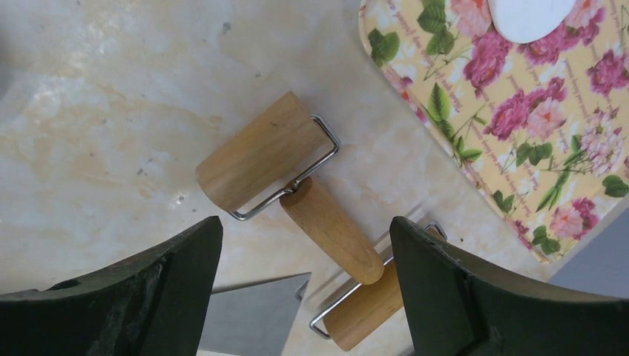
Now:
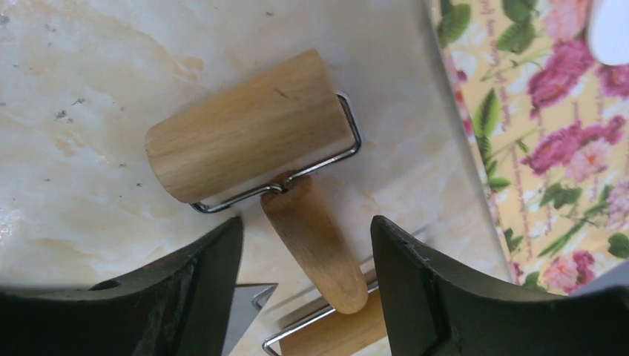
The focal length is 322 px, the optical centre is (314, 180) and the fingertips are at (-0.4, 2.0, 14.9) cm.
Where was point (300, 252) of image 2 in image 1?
[316, 235]
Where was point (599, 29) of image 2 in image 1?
[503, 21]
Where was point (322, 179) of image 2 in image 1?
[324, 179]
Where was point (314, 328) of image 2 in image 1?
[347, 304]
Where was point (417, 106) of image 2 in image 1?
[379, 110]
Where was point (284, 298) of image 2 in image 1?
[319, 285]
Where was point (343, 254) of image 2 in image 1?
[350, 231]
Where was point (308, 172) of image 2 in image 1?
[309, 175]
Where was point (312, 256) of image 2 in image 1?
[326, 236]
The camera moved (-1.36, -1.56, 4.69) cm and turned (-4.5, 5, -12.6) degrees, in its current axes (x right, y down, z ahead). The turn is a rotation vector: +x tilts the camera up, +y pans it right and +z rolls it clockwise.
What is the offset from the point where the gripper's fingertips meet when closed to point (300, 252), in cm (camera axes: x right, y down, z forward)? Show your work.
Same point in image 1: (316, 235)
Lens distortion: small
Corrected for the turn = (316, 235) rotated by (4.5, -5, 12.6) degrees = (279, 206)
Shift in y = 206 - 252 = -46 px
Pixels from centre = 206 - 180 = 26 px
Depth = (focal length * move down - pixels from centre * move ahead) / shift = (322 * (-1.56) - 26 * 4.69) / (-46) = (-502.32 - 121.94) / (-46) = -624.26 / (-46) = 13.6 cm
Right of the camera = (x - centre x) * depth / focal length = (300 - 314) * 13.6 / 322 = -0.6 cm
Down from the camera = (y - centre y) * depth / focal length = (252 - 180) * 13.6 / 322 = 3.0 cm
From the fingertips = (right, down, depth) - fingertips = (-0.6, 3.0, 13.6) - (-0.4, 2.0, 14.9) = (-0.2, 1.0, -1.3) cm
Would the fingertips close on that exact spot? yes
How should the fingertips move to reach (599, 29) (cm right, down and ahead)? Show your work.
Same point in image 1: (503, 21)
Lens distortion: small
Corrected for the turn = (503, 21) rotated by (4.5, -5, 12.6) degrees = (505, 40)
Shift in x = 505 - 599 = -94 px
Pixels from centre = 505 - 314 = 191 px
Depth = (focal length * move right - pixels from centre * move ahead) / shift = (322 * (-1.36) - 191 * 4.69) / (-94) = (-437.92 - 895.79) / (-94) = -1333.71 / (-94) = 14.2 cm
Right of the camera ~ 12.8 cm
Down from the camera ~ -6.7 cm
From the fingertips = (right, down, depth) - fingertips = (12.8, -6.7, 14.2) - (-0.4, 2.0, 14.9) = (13.2, -8.7, -0.7) cm
Would the fingertips close on that exact spot? no
